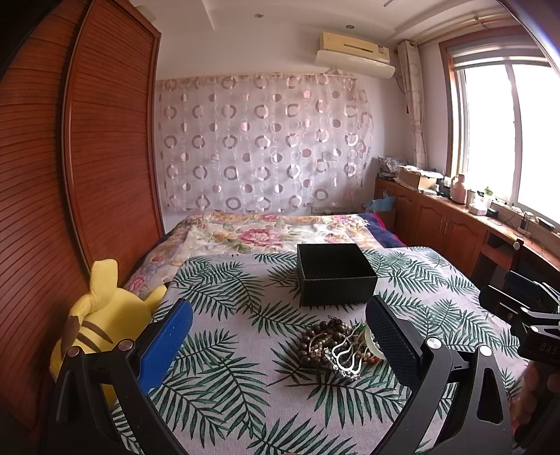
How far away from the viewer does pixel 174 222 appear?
221.6cm

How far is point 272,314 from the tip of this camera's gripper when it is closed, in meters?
0.223

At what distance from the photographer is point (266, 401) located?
19.6 centimetres

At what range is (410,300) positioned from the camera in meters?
0.343

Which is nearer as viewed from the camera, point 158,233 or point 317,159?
point 158,233

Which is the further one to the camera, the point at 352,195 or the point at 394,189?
the point at 352,195

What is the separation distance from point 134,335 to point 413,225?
2036 millimetres

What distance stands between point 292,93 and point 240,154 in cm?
83.2

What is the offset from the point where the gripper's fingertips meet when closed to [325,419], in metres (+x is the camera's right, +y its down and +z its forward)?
(0.051, 0.165, 0.041)

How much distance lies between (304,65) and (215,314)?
2.384 m

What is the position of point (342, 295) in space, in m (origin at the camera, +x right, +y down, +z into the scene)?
(0.105, 0.095, 0.340)

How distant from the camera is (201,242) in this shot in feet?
3.744

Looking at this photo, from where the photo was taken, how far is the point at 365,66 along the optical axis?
1.593 m

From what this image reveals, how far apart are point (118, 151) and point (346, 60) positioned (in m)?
2.163

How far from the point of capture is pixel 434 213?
54.08 inches

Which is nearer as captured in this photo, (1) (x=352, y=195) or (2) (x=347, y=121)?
(2) (x=347, y=121)

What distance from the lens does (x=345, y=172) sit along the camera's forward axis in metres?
2.171

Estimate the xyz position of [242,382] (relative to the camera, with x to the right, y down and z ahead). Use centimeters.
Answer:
(-4.5, 17.7, 22.0)

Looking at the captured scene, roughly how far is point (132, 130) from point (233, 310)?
1.111m

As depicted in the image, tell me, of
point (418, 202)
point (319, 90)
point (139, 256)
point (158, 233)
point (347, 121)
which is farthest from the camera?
point (347, 121)

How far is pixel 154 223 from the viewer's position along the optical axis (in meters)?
1.203

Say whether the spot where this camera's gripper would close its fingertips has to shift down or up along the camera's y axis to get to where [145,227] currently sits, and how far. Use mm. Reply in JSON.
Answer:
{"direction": "up", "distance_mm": 99}

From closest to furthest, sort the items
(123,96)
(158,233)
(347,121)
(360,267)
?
(360,267) < (123,96) < (158,233) < (347,121)

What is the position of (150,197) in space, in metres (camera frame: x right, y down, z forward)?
(-0.799, -0.252, 1.147)

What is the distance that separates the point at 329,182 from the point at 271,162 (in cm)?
64.9

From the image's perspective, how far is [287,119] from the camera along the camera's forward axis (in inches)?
75.88

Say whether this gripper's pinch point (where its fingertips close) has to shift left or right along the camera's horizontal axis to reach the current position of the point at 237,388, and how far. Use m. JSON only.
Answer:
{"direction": "left", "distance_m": 0.051}
